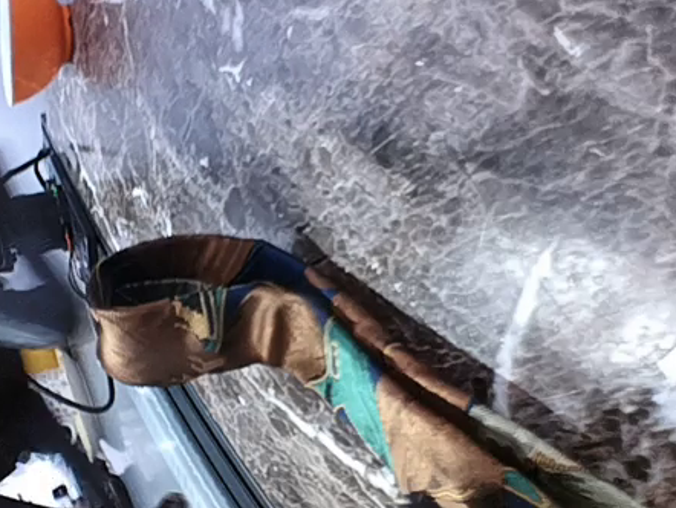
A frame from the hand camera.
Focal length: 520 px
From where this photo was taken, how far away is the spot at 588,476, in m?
0.086
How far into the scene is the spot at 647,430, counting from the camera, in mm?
80
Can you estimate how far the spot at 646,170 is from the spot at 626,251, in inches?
0.6
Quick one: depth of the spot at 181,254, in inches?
5.9
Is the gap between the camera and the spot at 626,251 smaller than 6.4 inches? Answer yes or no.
Yes.
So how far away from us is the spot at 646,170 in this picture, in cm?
7.4
